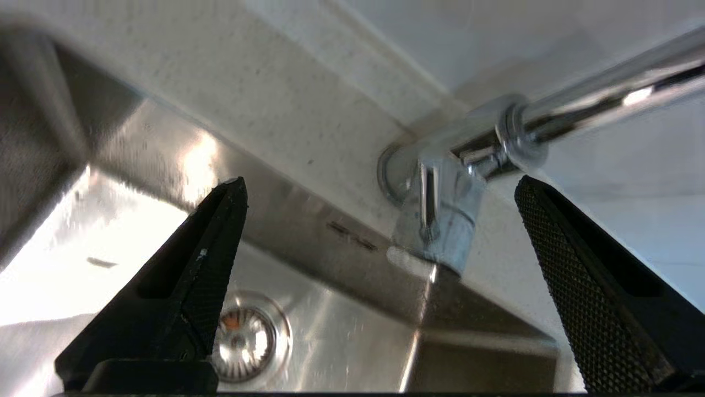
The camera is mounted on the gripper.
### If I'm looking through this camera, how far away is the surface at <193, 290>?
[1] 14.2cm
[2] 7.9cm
[2] 7.9cm

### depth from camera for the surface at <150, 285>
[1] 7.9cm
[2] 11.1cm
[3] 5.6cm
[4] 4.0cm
[1] 7.9cm

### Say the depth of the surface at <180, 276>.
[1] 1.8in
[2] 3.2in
[2] 3.2in

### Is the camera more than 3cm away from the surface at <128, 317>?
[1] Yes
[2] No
[1] Yes

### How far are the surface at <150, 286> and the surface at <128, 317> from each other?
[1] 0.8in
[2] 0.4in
[2] 0.4in

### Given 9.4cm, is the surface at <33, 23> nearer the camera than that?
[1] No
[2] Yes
[1] No

